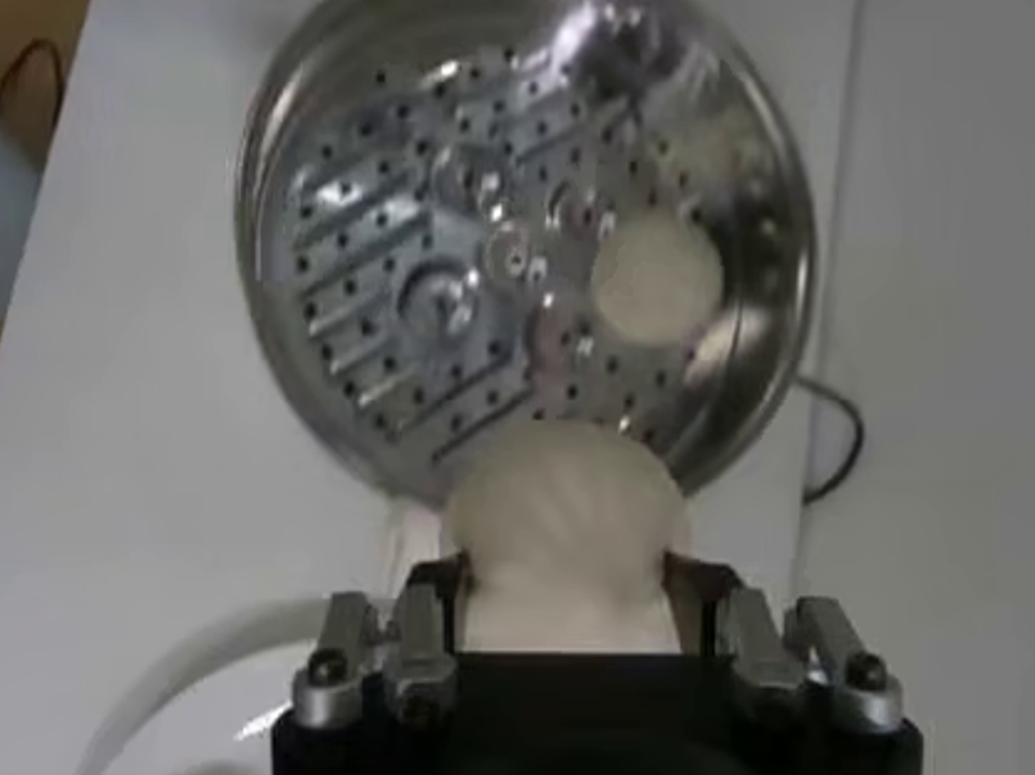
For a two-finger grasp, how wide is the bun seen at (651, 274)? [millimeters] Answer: 74mm.
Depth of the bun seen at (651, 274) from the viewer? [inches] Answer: 17.8in.
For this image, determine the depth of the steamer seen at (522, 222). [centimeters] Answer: 46.6cm.
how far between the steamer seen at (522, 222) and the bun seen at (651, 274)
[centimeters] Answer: 7.9cm.
